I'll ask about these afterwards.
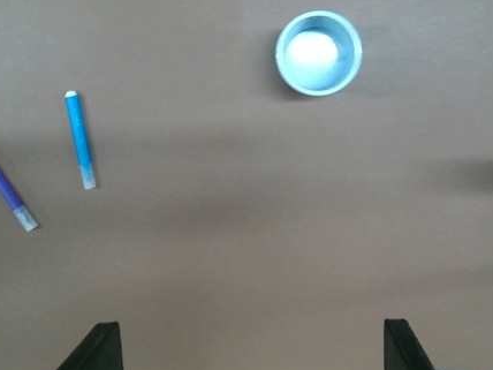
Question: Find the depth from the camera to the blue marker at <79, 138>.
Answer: about 0.614 m

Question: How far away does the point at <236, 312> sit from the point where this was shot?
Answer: about 0.666 m

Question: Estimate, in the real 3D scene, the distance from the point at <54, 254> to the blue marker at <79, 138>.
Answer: about 0.181 m

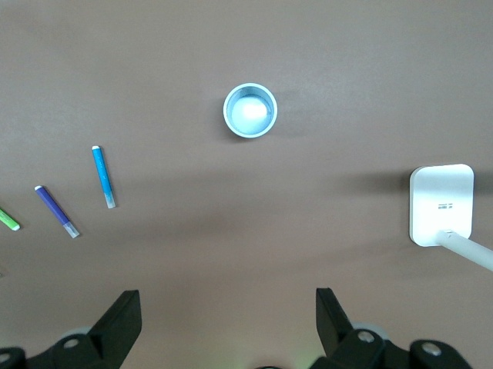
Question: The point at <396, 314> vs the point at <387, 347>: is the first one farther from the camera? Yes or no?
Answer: yes

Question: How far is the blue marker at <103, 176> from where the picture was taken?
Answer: about 0.615 m

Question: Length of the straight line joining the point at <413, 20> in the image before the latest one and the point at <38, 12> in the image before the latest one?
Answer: about 0.483 m

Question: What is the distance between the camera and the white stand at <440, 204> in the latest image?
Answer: about 0.599 m

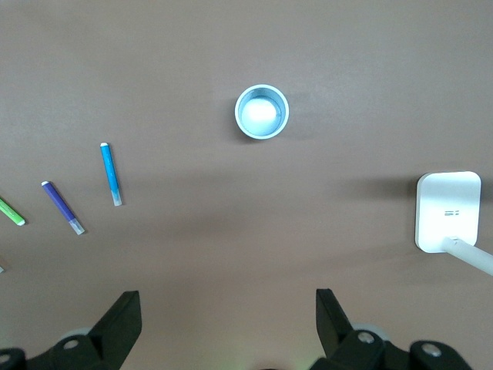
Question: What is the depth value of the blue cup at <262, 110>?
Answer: about 0.583 m

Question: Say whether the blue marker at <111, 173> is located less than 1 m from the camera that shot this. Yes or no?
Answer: yes

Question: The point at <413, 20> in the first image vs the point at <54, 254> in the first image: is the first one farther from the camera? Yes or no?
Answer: no

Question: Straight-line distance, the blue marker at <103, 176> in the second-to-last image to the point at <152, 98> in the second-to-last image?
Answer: about 0.191 m

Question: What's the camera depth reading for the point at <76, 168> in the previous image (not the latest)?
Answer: about 0.625 m

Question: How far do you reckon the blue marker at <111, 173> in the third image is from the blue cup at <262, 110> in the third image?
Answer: about 0.334 m

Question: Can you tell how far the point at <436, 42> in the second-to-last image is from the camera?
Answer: about 0.559 m

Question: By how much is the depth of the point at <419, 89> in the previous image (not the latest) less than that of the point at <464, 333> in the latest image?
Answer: 0.094 m

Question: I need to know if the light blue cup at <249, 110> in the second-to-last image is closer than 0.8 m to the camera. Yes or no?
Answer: yes

